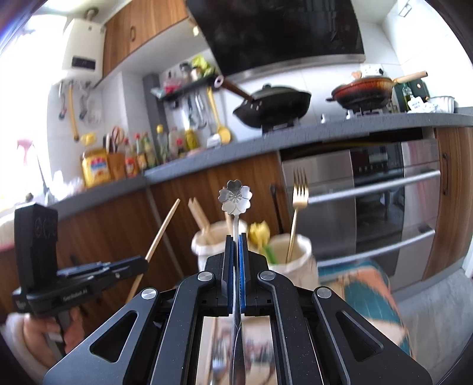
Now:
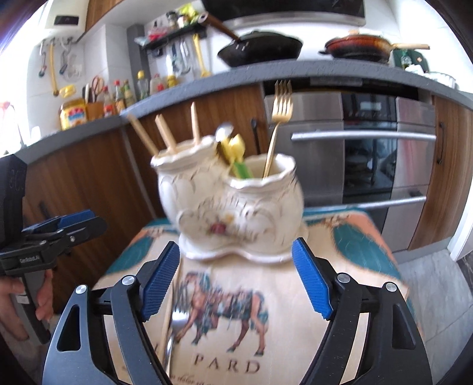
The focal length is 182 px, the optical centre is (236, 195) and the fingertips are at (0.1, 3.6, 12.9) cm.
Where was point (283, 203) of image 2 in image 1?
[303, 282]
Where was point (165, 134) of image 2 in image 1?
[198, 216]
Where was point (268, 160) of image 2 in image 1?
[291, 243]
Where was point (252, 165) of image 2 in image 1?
[277, 247]
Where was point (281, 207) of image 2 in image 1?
[302, 284]
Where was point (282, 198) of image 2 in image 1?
[303, 278]
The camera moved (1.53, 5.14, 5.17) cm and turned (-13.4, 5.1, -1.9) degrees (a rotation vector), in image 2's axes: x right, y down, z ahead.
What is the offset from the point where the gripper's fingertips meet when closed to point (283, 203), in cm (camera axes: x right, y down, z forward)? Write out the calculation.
In image 1: (303, 282)
Lens distortion: too large to triangulate
Depth ~ 17.5 cm
Right of the camera = (x - centre x) * depth / focal length = (283 - 236) * 17.5 / 182 = 4.5 cm
Down from the camera = (y - centre y) * depth / focal length = (203 - 195) * 17.5 / 182 = 0.8 cm
Offset = (right, down, depth) - fingertips = (4.5, 0.8, 17.5) - (0.1, 3.6, 12.9) = (4.4, -2.8, 4.6) cm
Is that point where the fingertips would close? no
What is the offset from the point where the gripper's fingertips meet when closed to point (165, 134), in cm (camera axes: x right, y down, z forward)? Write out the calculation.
In image 1: (198, 216)
Lens distortion: too large to triangulate
Depth ~ 23.0 cm
Right of the camera ~ -9.9 cm
Down from the camera ~ -8.6 cm
Offset = (right, down, depth) - fingertips = (-9.9, -8.6, 23.0) - (0.1, 3.6, 12.9) = (-10.0, -12.2, 10.1) cm
Is that point where the fingertips would close? no
